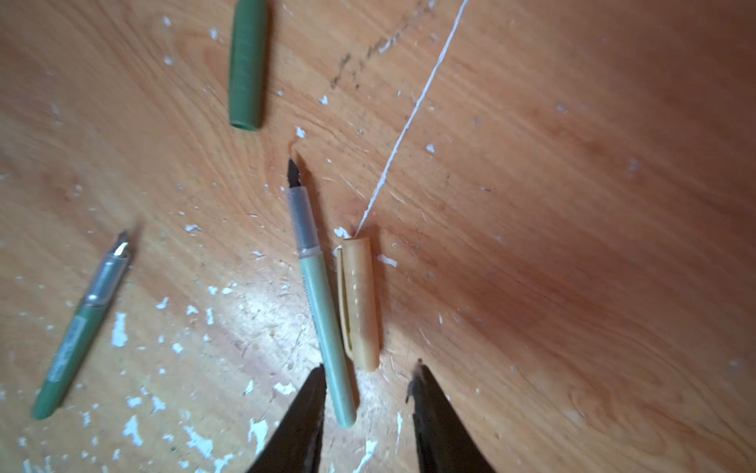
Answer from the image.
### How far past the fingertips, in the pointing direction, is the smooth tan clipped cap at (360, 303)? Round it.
roughly 0.03 m

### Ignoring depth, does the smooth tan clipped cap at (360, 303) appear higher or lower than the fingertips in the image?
higher

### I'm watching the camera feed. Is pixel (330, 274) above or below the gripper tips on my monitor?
above

